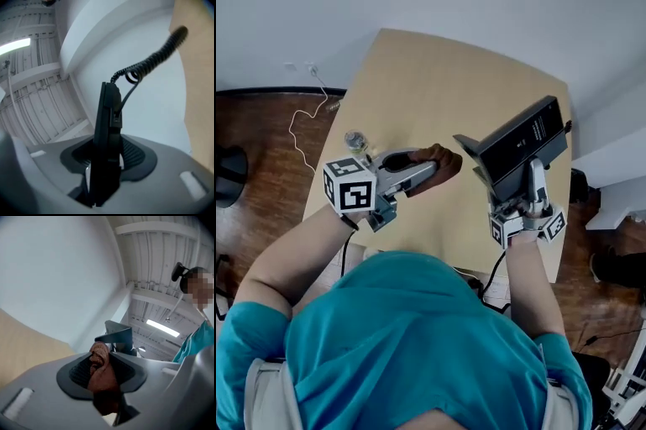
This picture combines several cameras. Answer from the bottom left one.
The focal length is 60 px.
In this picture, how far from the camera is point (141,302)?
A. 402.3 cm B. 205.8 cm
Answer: B
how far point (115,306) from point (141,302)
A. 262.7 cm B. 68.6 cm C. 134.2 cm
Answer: C
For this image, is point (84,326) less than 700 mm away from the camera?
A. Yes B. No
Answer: B
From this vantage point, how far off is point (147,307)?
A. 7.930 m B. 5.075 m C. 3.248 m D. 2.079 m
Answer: D
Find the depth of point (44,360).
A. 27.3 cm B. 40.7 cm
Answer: A
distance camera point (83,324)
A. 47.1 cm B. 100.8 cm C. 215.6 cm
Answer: B
